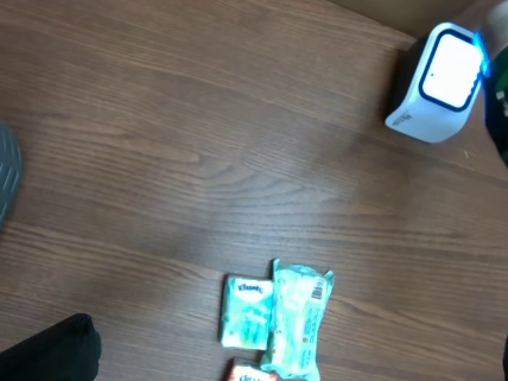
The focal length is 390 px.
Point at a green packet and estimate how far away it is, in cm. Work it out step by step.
Position in the image: (303, 287)
Edge pixels: (288, 377), (304, 266)
Size in the image = √((304 − 288)² + (377 − 266)²) = 112 px
Actual size ≈ 12.3 cm
Depth = focal length × actual size / size in the image = 390 × 12.3 / 112 = 42.8 cm
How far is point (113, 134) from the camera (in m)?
0.427
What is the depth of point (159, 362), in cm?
41.7
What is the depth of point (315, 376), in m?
0.433
